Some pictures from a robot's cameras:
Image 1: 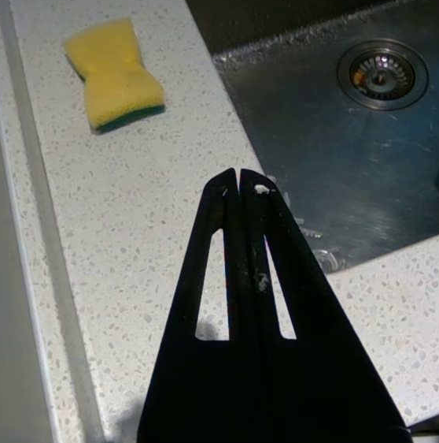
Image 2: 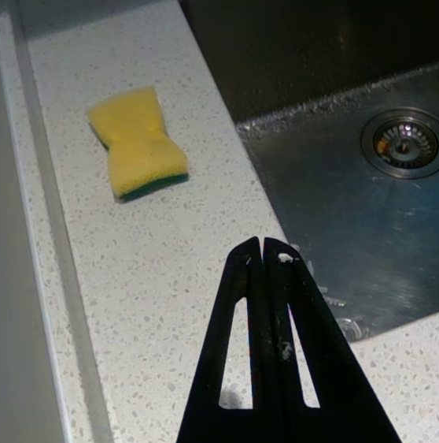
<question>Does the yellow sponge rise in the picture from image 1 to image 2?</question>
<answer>no</answer>
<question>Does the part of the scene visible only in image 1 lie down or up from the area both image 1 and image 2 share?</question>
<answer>down</answer>
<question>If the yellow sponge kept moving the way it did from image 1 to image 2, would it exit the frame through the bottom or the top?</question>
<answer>the bottom</answer>
